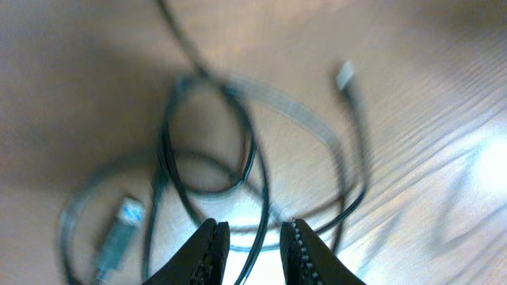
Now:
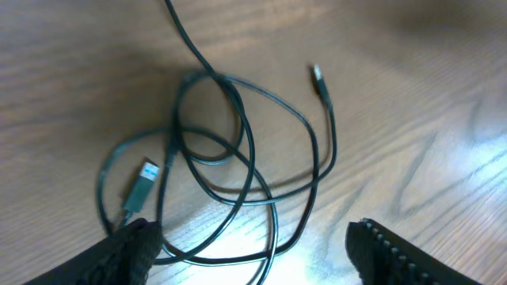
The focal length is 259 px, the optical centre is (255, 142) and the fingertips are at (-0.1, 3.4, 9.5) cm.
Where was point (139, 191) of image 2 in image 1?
[117, 238]
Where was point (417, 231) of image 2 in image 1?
[461, 268]
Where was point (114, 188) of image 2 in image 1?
[84, 232]
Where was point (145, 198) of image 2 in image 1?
[124, 249]
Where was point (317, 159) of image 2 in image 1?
[344, 184]
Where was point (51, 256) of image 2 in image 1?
out of view
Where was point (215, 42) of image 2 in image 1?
[215, 37]
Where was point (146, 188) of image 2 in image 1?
[126, 235]
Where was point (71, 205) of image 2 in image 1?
[27, 258]
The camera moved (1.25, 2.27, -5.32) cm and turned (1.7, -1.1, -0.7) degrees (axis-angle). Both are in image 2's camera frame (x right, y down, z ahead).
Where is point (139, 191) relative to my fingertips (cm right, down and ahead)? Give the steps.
Same point in image 1: (117, 238)
Lens distortion: small
Without the rotation = (117, 238) rotated by (-1.7, 1.1, 0.7) degrees = (121, 244)
Parallax in y = 244 − 191 = 53 px
Pixels from centre = 244 − 142 = 102 px
Depth = (focal length × move down − pixels from centre × move ahead) / parallax = (259 × 2.27 − 102 × (-5.32)) / 53 = (587.93 − (-542.64)) / 53 = 1130.57 / 53 = 21.3 cm
Right of the camera = (x − centre x) × depth / focal length = (139 − 255) × 21.3 / 259 = -9.5 cm
Down from the camera = (y − centre y) × depth / focal length = (191 − 142) × 21.3 / 259 = 4.0 cm
Offset = (right, down, depth) − fingertips = (-9.5, 4.0, 21.3) − (-0.1, 3.4, 9.5) = (-9.4, 0.6, 11.8) cm
Between the fingers? no
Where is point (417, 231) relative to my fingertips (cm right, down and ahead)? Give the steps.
Same point in image 1: (461, 268)
Lens distortion: small
Without the rotation = (461, 268) rotated by (-1.7, 1.1, 0.7) degrees = (471, 282)
Parallax in x = 471 − 417 = 54 px
Pixels from centre = 471 − 255 = 216 px
Depth = (focal length × move right − pixels from centre × move ahead) / parallax = (259 × 1.25 − 216 × (-5.32)) / 54 = (323.75 − (-1149.12)) / 54 = 1472.87 / 54 = 27.3 cm
Right of the camera ≈ 17.4 cm
Down from the camera ≈ 9.5 cm
Offset = (right, down, depth) − fingertips = (17.4, 9.5, 27.3) − (-0.1, 3.4, 9.5) = (17.5, 6.1, 17.8) cm
Between the fingers? no
